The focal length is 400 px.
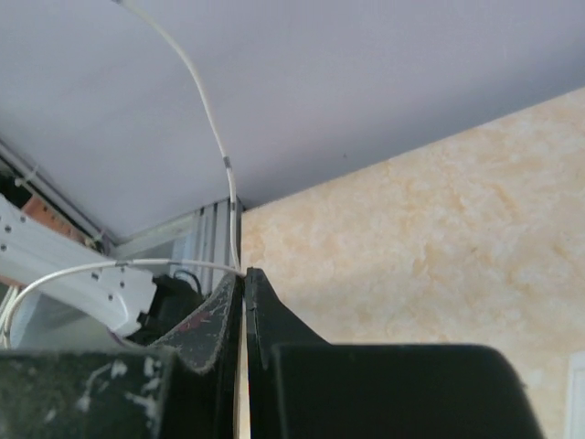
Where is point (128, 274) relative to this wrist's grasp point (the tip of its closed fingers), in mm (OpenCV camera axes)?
(-164, 39, 273)

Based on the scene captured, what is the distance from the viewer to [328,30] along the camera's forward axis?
1.800 ft

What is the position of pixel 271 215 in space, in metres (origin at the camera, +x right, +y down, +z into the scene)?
(-0.038, -0.007, 0.673)

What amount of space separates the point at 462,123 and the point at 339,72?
8.99 inches

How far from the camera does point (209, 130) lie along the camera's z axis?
0.642 meters

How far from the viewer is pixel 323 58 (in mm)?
575

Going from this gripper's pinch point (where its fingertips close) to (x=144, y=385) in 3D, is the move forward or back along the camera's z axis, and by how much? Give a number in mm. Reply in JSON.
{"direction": "back", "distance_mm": 117}

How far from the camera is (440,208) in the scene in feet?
1.798

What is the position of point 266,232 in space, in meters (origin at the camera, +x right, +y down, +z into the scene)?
(-0.044, 0.022, 0.652)

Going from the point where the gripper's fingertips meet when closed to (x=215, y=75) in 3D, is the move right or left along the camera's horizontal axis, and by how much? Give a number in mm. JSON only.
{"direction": "left", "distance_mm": 98}

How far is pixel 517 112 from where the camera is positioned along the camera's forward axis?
1.980ft

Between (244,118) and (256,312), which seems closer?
(256,312)

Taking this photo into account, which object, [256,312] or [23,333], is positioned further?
[23,333]

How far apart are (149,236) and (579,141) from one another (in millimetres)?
706

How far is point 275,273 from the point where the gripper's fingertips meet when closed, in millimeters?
443

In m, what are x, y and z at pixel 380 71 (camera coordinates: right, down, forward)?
(0.129, -0.219, 0.599)

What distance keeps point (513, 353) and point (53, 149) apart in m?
0.706

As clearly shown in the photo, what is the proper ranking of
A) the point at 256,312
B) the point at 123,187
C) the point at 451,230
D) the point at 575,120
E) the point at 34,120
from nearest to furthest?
the point at 256,312
the point at 451,230
the point at 575,120
the point at 34,120
the point at 123,187

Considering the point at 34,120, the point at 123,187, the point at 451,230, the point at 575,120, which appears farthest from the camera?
the point at 123,187

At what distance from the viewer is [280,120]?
2.102ft

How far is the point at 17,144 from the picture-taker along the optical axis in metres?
0.619

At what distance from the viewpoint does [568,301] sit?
41.5cm

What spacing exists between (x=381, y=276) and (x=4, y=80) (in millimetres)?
606

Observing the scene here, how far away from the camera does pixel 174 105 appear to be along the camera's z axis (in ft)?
1.981

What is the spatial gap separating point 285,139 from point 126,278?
0.362 meters

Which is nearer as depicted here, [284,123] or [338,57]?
[338,57]

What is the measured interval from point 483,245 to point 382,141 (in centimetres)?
26.4
